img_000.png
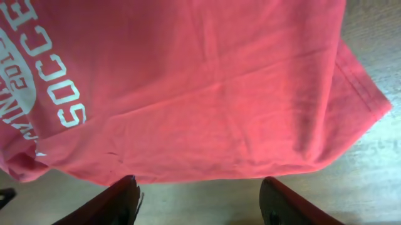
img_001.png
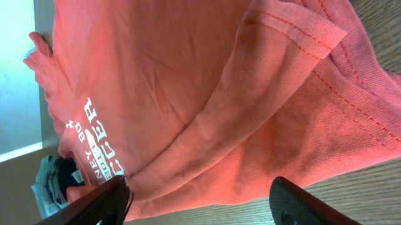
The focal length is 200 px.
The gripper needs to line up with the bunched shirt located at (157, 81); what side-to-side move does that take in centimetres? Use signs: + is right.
-4.4

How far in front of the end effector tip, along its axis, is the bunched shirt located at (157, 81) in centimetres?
13.2

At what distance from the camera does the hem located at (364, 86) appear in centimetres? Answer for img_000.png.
18.6

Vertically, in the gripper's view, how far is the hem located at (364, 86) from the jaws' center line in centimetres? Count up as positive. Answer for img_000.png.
+1.6

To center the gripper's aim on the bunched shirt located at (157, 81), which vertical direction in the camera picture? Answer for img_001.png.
up

